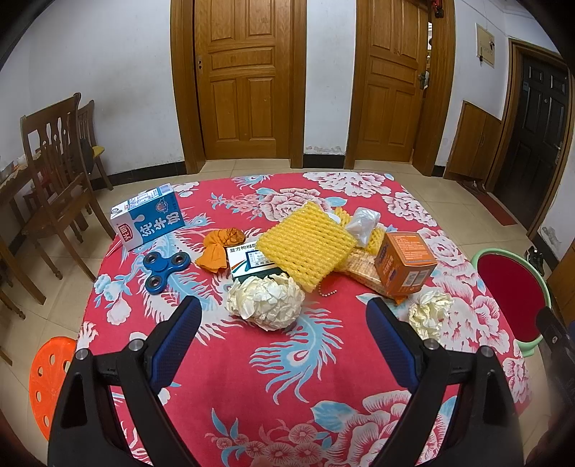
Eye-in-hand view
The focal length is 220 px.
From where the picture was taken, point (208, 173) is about 170 cm away.
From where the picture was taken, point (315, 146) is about 165 cm away.
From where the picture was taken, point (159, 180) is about 167 cm away.
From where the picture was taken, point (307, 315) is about 21 cm away.
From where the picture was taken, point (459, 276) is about 24 cm away.
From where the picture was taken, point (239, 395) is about 15 cm away.
